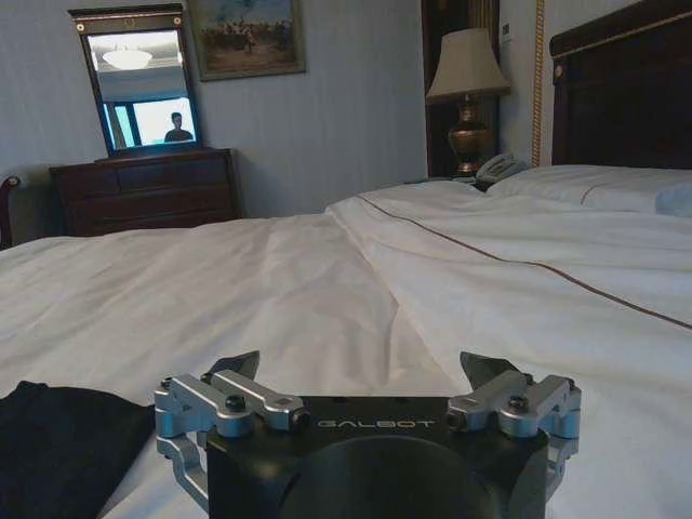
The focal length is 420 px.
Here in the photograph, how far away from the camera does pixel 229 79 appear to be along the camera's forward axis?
318.5cm

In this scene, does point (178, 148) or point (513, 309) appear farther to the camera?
point (178, 148)

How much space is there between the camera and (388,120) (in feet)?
11.312

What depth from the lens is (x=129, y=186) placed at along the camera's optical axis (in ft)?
9.195

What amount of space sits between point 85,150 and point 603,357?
363.7cm

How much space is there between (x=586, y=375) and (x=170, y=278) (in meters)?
0.783

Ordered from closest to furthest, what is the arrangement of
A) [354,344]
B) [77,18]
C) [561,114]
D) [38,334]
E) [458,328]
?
1. [458,328]
2. [354,344]
3. [38,334]
4. [561,114]
5. [77,18]

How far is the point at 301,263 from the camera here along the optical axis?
2.791 feet

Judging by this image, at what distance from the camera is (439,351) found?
0.504m

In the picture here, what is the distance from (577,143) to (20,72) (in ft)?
11.642

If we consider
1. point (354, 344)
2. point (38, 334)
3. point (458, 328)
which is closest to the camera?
point (458, 328)

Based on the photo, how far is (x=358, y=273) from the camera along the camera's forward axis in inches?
31.95

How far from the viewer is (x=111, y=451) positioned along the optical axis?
0.381m

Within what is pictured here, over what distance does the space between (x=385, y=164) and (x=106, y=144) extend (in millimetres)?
2146

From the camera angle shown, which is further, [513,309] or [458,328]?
[458,328]

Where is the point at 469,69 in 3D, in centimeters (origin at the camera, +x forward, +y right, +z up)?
(205.5, 62.6, 94.2)

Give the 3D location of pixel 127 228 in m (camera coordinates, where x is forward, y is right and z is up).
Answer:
(2.867, -1.456, 0.232)

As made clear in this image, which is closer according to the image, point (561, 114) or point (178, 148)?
point (561, 114)

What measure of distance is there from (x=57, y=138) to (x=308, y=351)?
3440 mm

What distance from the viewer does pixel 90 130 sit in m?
3.115

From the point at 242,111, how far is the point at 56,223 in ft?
5.123

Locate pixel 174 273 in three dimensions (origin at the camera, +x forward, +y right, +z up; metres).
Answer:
(0.916, -0.361, -0.022)

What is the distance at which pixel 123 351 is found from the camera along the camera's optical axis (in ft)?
1.868
